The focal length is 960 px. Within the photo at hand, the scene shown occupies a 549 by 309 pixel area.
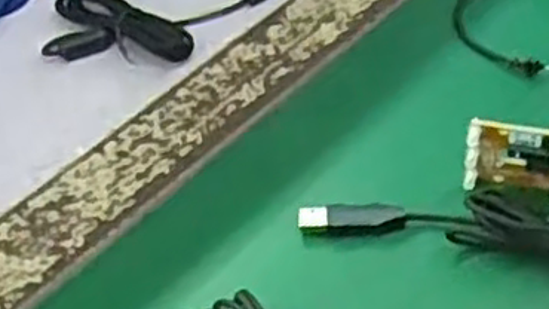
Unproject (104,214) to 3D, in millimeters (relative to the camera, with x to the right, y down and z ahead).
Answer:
(-80, 28, 453)

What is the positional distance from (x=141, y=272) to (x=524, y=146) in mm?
174

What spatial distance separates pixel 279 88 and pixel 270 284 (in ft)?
0.421

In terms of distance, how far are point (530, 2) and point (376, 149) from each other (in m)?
0.136

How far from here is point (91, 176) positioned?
469mm

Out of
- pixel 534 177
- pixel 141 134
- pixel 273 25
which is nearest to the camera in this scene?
pixel 534 177

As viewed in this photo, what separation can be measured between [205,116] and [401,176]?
0.351 ft

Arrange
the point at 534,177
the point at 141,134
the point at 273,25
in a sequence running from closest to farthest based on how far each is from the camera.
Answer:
the point at 534,177
the point at 141,134
the point at 273,25

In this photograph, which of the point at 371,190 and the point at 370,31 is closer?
the point at 371,190

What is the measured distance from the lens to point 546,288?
0.406 meters

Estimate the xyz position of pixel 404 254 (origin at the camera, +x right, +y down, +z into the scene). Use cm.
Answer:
(5.7, 4.4, 41.9)

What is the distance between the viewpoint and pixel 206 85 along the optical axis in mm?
507

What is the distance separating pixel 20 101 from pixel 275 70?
14.1 cm

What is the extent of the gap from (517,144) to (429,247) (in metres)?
0.058

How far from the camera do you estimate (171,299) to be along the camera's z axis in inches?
16.12

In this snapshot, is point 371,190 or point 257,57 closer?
point 371,190

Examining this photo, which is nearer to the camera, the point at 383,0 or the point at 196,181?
the point at 196,181

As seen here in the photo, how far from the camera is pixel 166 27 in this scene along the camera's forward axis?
0.529 metres

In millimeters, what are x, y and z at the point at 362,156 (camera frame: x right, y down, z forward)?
(43, 1, 463)

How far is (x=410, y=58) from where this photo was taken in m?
0.505

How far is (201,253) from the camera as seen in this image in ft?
1.402

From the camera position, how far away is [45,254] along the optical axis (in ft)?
1.439

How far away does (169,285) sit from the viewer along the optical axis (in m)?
0.416
